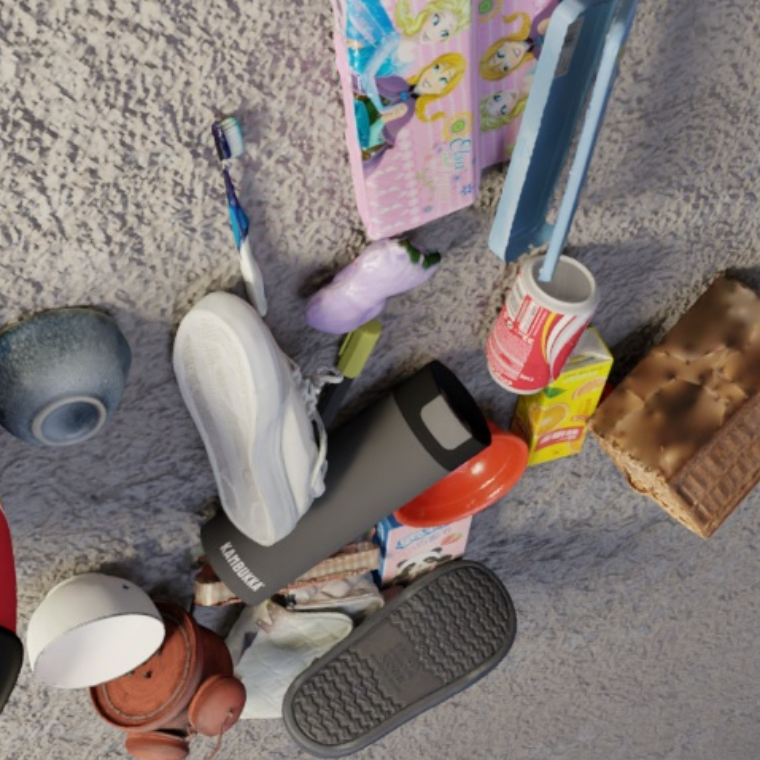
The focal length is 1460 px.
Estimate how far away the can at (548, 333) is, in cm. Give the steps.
Edge pixels: (571, 256), (510, 392)
Real size parallel to the image plane ≈ 11.5 cm
Size in the image = √((571 − 510)² + (392 − 256)²) = 149 px
Depth = focal length × real size ÷ size in the image = 1460 × 11.5 ÷ 149 = 112.7 cm
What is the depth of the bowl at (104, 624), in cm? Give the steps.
Edge pixels: (25, 634), (166, 634)
Real size parallel to the image plane ≈ 11.8 cm
Size in the image = 166 − 25 = 141 px
Depth = focal length × real size ÷ size in the image = 1460 × 11.8 ÷ 141 = 122.2 cm
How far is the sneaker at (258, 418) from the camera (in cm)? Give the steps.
Edge pixels: (208, 293), (291, 532)
Real size parallel to the image plane ≈ 18.2 cm
Size in the image = √((291 − 208)² + (532 − 293)²) = 253 px
Depth = focal length × real size ÷ size in the image = 1460 × 18.2 ÷ 253 = 105.0 cm
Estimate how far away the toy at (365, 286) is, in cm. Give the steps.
Edge pixels: (309, 326), (418, 248)
Real size parallel to the image plane ≈ 9.4 cm
Size in the image = √((418 − 309)² + (326 − 248)²) = 134 px
Depth = focal length × real size ÷ size in the image = 1460 × 9.4 ÷ 134 = 102.4 cm
